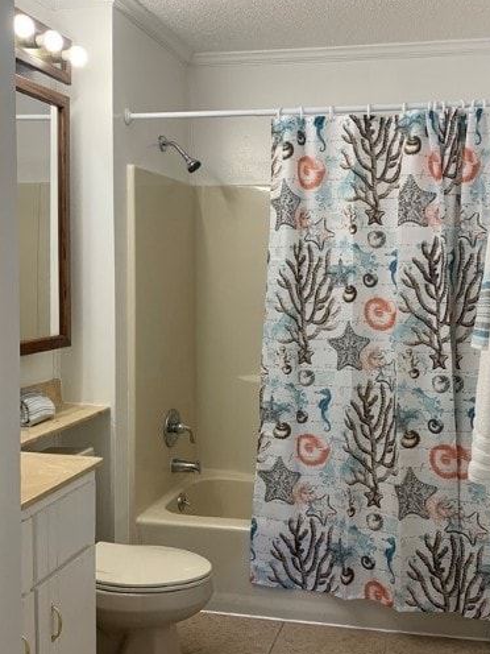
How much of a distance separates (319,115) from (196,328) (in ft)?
4.79

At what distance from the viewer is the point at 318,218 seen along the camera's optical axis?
3131 millimetres

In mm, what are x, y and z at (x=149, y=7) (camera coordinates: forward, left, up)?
(3368, 390, 1308)

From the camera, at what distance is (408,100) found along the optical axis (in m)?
3.83

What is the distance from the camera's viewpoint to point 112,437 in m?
3.31

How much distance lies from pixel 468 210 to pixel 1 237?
201cm

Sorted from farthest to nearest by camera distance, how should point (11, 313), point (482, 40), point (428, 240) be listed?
1. point (482, 40)
2. point (428, 240)
3. point (11, 313)

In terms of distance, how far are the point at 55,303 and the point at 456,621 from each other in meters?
2.01

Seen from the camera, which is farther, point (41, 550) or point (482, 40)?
point (482, 40)

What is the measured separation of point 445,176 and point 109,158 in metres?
1.31

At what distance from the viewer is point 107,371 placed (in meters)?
3.30

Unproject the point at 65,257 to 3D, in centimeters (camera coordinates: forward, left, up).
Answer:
(320, 70, 27)

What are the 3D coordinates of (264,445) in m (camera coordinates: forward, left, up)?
(3.24, -0.08, -0.47)

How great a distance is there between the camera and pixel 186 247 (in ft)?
13.2

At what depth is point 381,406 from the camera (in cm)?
309

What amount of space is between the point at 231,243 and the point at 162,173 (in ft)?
1.80

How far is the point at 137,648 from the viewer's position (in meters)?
2.76

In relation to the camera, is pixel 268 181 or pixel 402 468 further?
pixel 268 181

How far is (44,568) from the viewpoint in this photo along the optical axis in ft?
6.82

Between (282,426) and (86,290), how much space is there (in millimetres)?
964

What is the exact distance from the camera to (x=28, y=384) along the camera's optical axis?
10.1 ft

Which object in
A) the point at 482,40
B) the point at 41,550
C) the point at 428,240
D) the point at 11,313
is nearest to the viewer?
the point at 11,313
